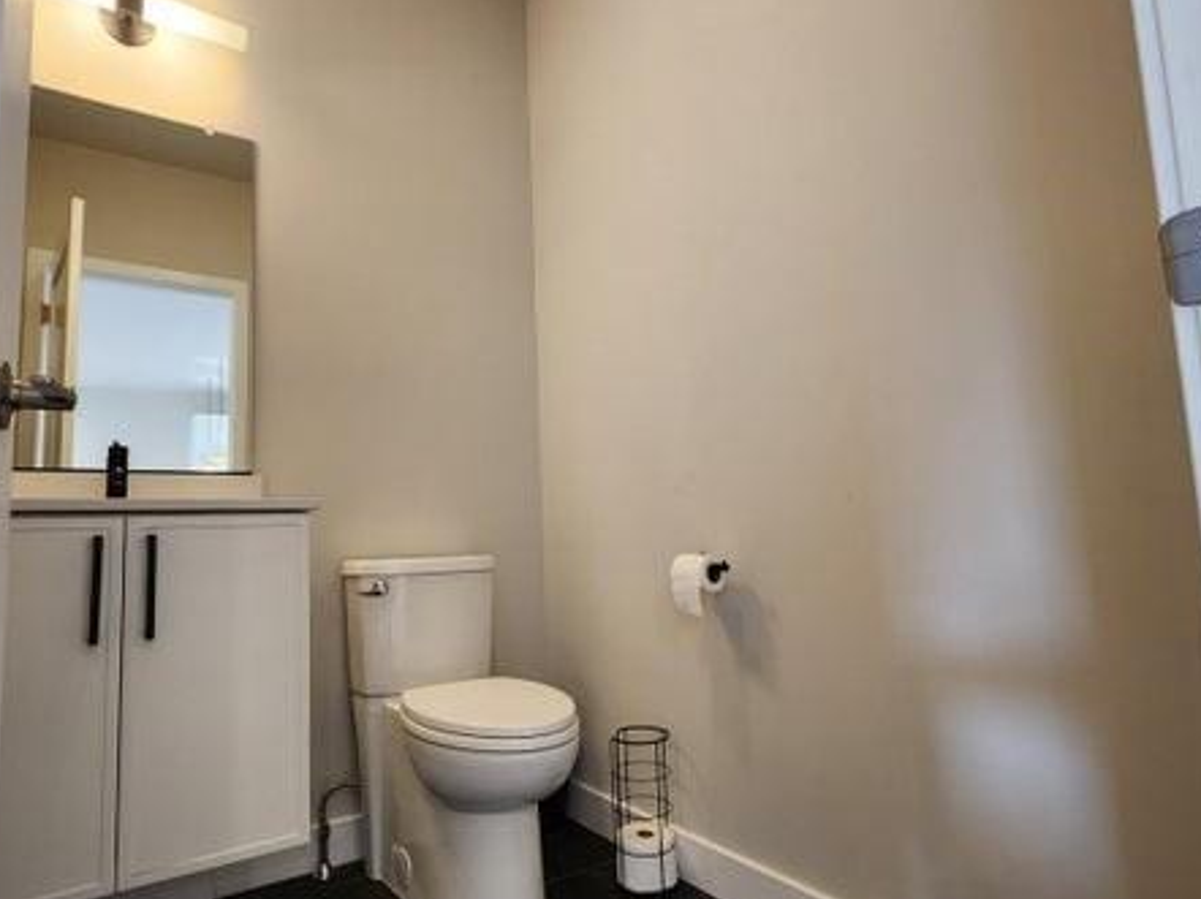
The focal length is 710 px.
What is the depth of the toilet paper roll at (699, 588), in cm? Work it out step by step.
Edge pixels: (698, 552), (698, 617)
Actual size ≈ 14.1 cm
Size in pixels = 617 − 552 = 65 px
Distance = focal length × actual size ÷ size in pixels = 710 × 14.1 ÷ 65 = 154.0 cm
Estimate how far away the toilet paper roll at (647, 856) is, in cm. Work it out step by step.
Edge pixels: (647, 817), (647, 894)
Actual size ≈ 17.6 cm
Size in pixels = 894 − 817 = 77 px
Distance = focal length × actual size ÷ size in pixels = 710 × 17.6 ÷ 77 = 162.3 cm
